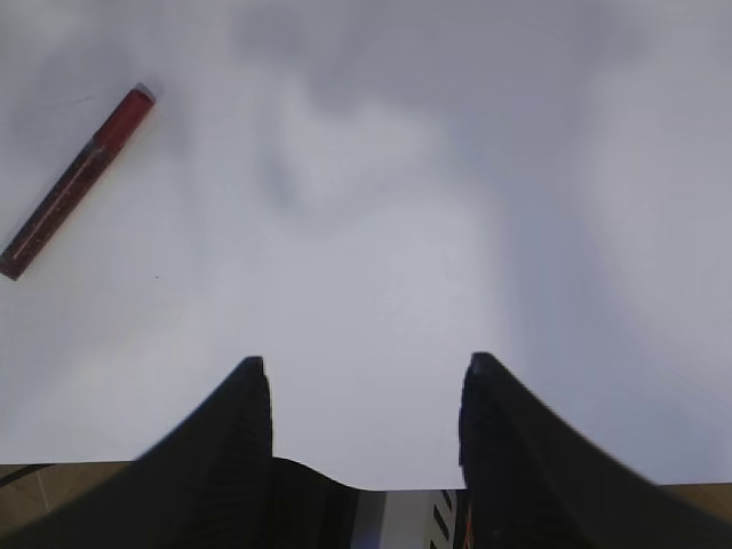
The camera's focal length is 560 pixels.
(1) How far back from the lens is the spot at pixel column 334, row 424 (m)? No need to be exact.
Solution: 0.32m.
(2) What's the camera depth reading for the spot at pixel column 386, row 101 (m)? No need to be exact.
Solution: 0.27m.
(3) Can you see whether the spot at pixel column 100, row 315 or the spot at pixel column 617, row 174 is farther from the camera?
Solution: The spot at pixel column 100, row 315.
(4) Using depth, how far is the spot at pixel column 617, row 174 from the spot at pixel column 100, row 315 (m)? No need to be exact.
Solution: 0.28m.
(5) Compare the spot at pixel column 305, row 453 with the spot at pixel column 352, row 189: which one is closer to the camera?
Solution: The spot at pixel column 352, row 189.
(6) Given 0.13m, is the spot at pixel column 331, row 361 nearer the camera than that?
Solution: No.
